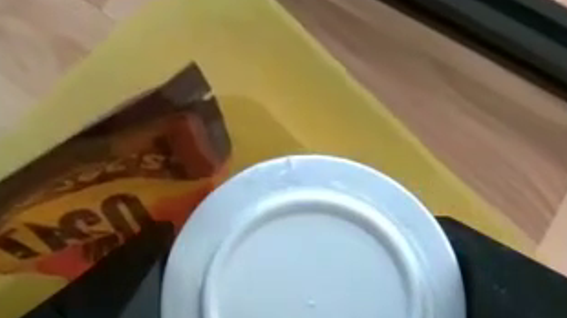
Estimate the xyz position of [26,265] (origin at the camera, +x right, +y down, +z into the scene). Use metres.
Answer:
(-0.057, 0.024, 0.129)

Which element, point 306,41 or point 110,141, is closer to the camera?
point 110,141

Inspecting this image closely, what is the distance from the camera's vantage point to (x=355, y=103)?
8.20 inches

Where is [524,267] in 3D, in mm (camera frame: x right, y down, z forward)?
(35, 16, 89)

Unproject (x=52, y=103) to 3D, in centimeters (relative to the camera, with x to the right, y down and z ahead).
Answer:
(-8.2, -2.0, 20.7)

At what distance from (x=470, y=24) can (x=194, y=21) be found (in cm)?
9.5

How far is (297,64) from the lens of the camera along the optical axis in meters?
0.21

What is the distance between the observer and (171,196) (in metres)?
0.12

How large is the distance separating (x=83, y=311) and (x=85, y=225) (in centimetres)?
5.3

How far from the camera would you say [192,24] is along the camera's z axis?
21.2cm

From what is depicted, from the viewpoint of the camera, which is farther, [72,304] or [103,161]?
[103,161]

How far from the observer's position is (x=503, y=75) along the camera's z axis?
20.9cm

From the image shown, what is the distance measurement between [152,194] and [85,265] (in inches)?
1.43

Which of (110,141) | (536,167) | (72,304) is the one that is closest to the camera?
(72,304)

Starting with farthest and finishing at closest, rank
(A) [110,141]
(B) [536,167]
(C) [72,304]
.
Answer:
(B) [536,167] → (A) [110,141] → (C) [72,304]

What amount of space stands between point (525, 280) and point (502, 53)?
0.14 meters

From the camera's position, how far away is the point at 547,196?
0.20 meters

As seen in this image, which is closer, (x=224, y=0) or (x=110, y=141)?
(x=110, y=141)

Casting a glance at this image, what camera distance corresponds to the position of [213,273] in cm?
8.5

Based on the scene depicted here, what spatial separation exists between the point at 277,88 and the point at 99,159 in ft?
0.39

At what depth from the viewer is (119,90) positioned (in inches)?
8.18

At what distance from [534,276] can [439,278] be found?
1.3 cm

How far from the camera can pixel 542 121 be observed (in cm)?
20.6
